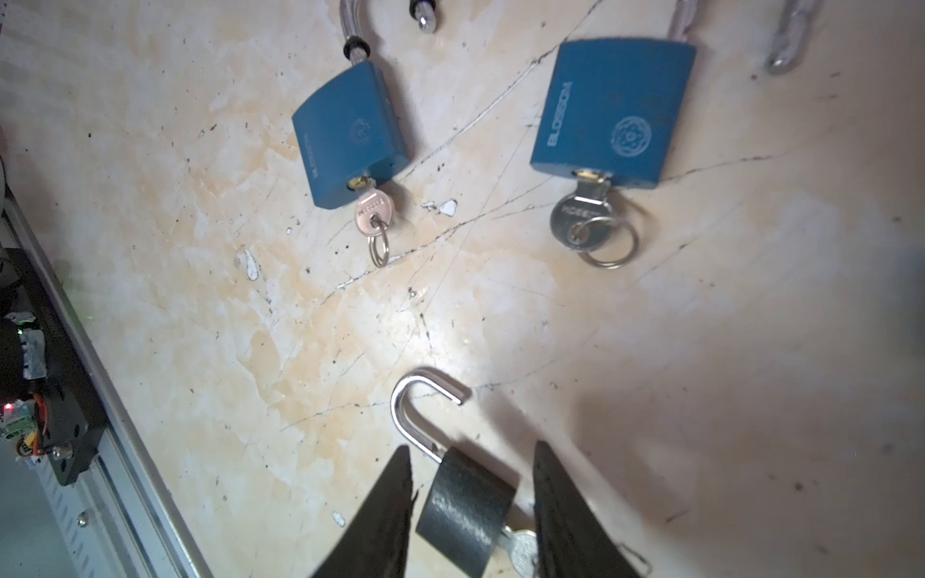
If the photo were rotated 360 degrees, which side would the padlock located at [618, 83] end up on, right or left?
Right
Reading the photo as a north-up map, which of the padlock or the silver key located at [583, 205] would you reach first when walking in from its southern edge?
The silver key
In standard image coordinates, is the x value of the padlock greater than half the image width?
Yes
